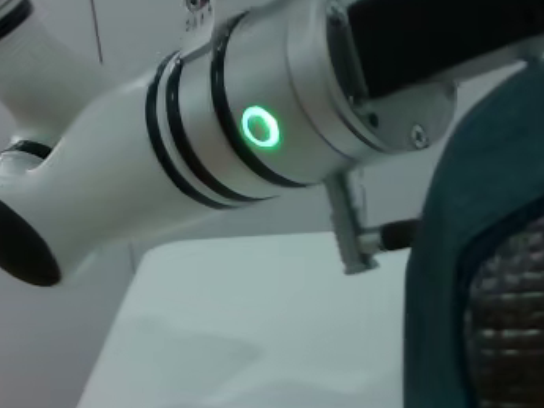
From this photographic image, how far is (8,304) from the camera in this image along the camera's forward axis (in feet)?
4.993

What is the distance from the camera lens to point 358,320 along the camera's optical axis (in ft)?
1.740

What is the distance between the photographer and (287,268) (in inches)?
23.50

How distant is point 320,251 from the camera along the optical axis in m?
0.616

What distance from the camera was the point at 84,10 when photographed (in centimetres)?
129.9

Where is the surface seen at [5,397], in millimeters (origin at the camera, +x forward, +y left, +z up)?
(1590, 448, -326)

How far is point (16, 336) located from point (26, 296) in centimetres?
7.8

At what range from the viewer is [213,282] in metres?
0.594

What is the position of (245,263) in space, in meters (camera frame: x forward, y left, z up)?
(0.611, 0.017, -0.039)

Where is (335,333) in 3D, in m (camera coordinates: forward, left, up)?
(0.521, -0.035, -0.071)

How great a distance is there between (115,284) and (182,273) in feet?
2.942

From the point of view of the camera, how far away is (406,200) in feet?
4.353

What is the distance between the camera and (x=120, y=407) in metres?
0.474

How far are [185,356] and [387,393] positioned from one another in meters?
0.116

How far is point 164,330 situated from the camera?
0.545m
